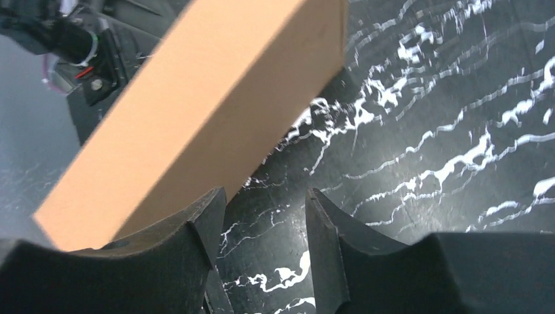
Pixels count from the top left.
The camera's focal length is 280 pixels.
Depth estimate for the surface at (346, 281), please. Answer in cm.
The scene depth at the surface at (346, 281) is 6.4 cm.
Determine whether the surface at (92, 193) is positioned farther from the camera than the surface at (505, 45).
Nope
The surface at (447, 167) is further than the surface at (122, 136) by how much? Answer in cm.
The surface at (447, 167) sits deeper in the scene than the surface at (122, 136), by 9.6 cm.
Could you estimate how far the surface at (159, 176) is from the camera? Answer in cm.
The scene depth at the surface at (159, 176) is 17.4 cm.
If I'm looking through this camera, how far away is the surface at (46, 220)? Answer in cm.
The estimated depth of the surface at (46, 220) from the camera is 19.2 cm.
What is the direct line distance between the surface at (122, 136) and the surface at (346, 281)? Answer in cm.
The 3D distance between the surface at (122, 136) and the surface at (346, 281) comes to 17.2 cm.
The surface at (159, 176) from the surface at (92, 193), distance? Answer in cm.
The distance of the surface at (159, 176) from the surface at (92, 193) is about 5.1 cm.
